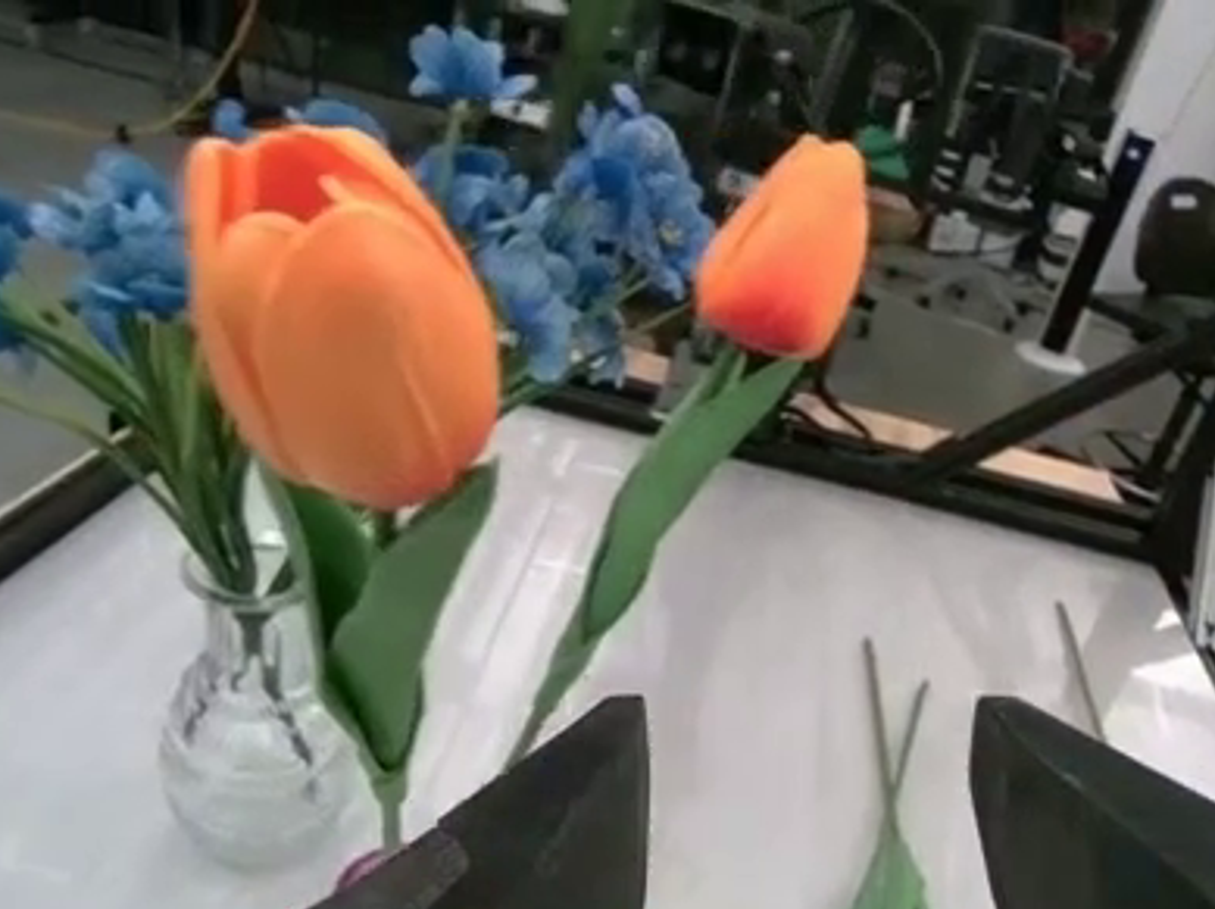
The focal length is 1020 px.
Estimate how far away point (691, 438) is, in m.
0.230
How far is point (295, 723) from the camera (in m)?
0.379
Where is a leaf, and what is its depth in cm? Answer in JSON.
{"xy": [379, 641], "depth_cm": 16.4}
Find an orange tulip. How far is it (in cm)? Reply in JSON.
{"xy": [338, 301], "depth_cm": 10.3}
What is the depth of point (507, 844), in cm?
7.2
